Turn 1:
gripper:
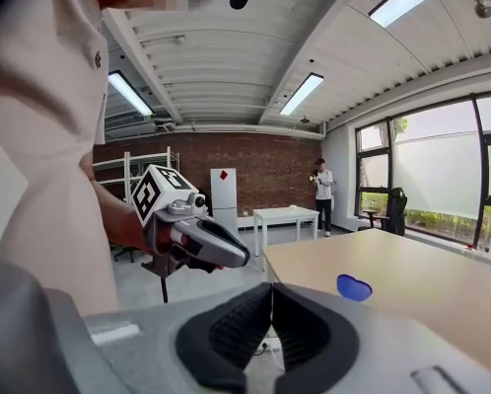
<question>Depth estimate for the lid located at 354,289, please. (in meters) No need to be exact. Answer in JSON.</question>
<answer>{"value_m": 0.3}</answer>
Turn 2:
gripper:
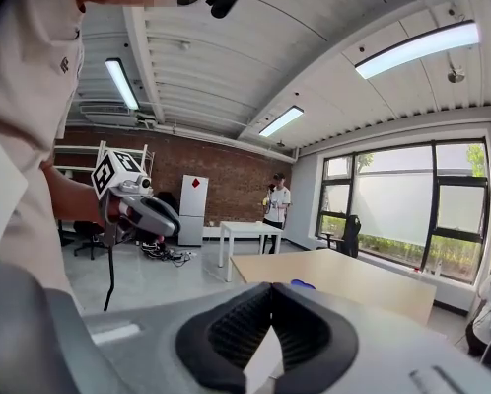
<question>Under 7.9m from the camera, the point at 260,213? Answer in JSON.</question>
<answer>{"value": true}</answer>
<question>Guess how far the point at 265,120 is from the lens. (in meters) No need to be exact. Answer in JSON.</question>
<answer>{"value_m": 3.2}</answer>
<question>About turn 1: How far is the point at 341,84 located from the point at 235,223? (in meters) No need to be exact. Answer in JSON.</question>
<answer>{"value_m": 3.5}</answer>
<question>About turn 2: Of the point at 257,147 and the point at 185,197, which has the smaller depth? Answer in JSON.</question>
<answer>{"value": "point at 185,197"}</answer>
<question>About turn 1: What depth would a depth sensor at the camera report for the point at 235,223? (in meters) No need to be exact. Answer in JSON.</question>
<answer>{"value_m": 3.4}</answer>
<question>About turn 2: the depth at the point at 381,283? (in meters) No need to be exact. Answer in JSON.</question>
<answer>{"value_m": 0.6}</answer>
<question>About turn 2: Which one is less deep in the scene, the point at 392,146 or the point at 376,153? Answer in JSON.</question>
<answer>{"value": "point at 392,146"}</answer>
